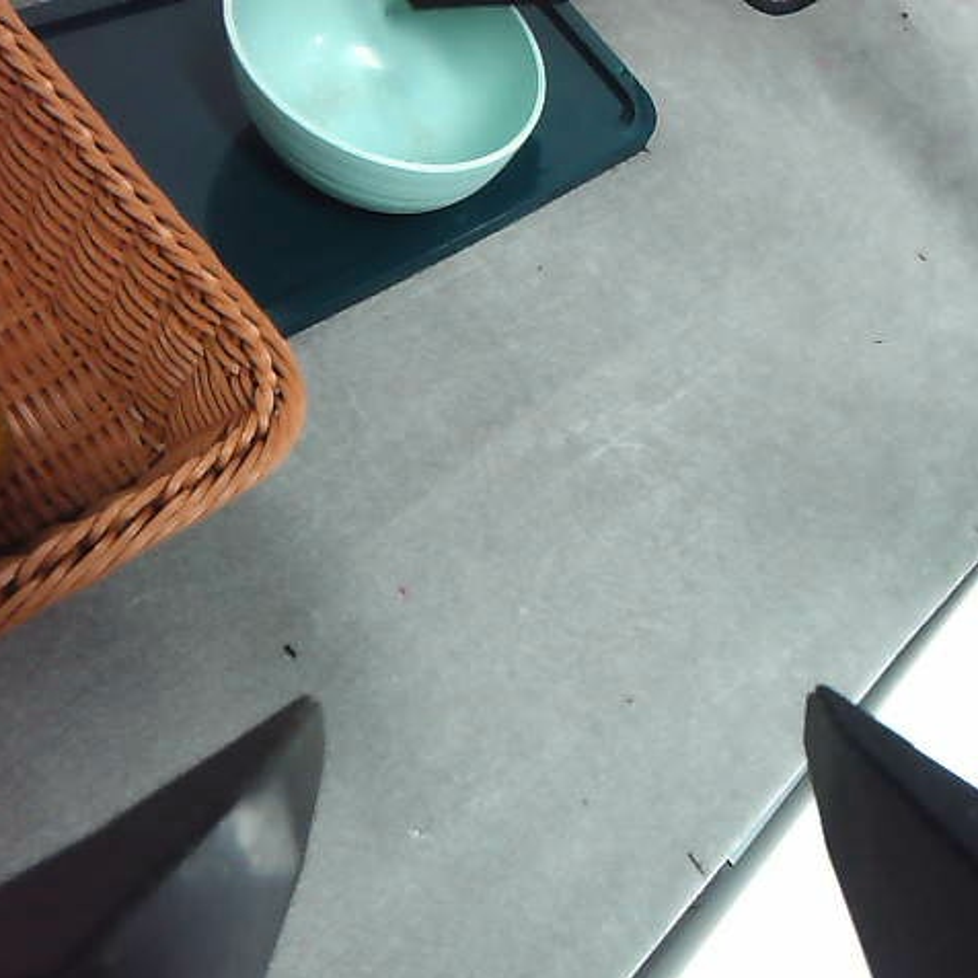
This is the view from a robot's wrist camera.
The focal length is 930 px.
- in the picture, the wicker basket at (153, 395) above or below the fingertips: above
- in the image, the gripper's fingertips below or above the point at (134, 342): below
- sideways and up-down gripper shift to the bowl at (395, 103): 3 in left / 3 in up
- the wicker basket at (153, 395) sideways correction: 5 in left
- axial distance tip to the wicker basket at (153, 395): 8 in
